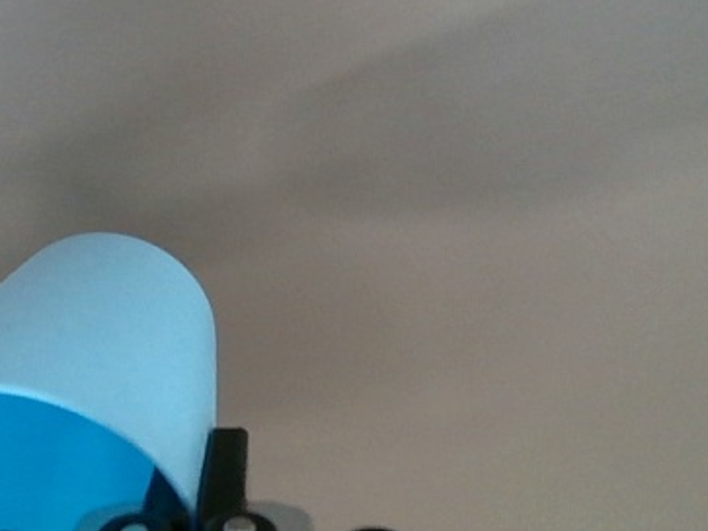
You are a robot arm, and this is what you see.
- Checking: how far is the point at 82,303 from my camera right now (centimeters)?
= 14.9
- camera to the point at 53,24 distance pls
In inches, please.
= 10.0
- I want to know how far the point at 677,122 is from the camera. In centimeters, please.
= 27.8
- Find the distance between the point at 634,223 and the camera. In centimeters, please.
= 30.2
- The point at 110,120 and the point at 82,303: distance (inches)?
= 5.7
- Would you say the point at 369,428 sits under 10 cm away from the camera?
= No
